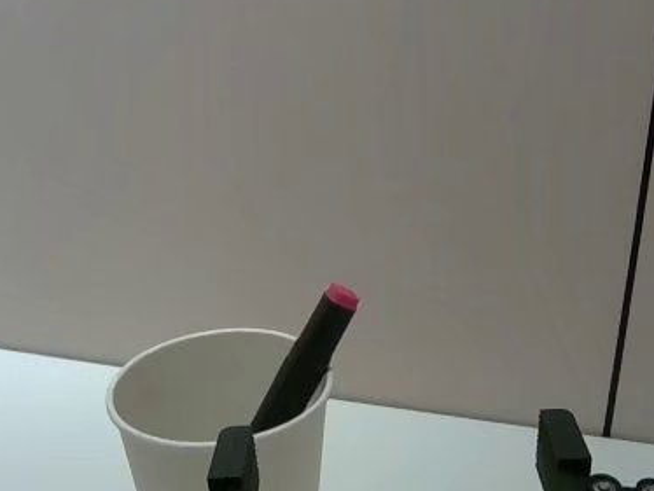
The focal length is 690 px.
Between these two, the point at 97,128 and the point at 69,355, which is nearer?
the point at 97,128

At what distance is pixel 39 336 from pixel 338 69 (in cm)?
30.3

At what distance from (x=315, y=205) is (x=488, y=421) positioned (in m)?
0.174

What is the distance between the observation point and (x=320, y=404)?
0.855ft

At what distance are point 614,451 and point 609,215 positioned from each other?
0.143 metres

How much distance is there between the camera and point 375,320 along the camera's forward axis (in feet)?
1.405

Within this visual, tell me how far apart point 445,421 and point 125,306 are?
0.751 feet

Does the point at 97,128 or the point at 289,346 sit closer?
the point at 289,346

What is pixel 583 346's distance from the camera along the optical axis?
0.391 meters

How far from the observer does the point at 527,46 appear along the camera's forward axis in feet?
1.121

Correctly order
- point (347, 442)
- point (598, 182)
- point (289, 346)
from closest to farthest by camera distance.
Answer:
1. point (289, 346)
2. point (598, 182)
3. point (347, 442)

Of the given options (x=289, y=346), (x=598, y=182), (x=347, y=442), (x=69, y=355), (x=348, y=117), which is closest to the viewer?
(x=289, y=346)

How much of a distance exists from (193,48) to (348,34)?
9.3cm

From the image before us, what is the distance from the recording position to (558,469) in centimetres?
14.4

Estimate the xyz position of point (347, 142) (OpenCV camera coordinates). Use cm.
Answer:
(1.2, -5.8, 39.1)

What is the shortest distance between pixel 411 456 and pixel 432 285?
10.1 cm

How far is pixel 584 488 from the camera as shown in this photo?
5.46 inches

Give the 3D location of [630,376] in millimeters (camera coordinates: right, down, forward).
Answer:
(177, 77, 388)

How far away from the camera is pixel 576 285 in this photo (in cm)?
37.9

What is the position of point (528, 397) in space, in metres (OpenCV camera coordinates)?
(0.124, 0.094, 0.415)

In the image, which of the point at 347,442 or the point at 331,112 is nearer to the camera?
the point at 331,112

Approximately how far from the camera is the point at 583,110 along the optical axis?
34.4 centimetres

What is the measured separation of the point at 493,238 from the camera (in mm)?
384
